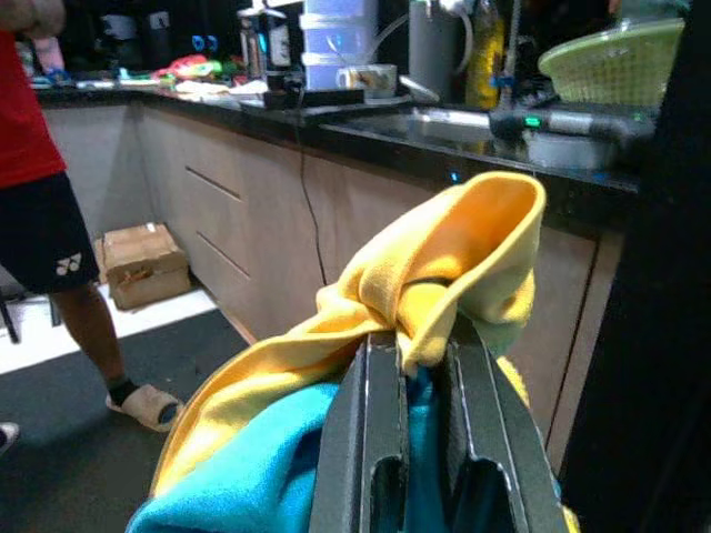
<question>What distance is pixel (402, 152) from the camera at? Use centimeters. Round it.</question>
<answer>68</answer>
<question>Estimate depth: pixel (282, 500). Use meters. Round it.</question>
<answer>0.08</answer>
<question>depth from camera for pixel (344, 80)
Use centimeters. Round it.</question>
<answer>131</answer>
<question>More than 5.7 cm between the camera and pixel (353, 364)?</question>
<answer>Yes.</answer>
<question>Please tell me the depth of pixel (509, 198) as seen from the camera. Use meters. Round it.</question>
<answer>0.09</answer>
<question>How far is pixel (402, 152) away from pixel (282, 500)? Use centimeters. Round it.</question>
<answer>64</answer>
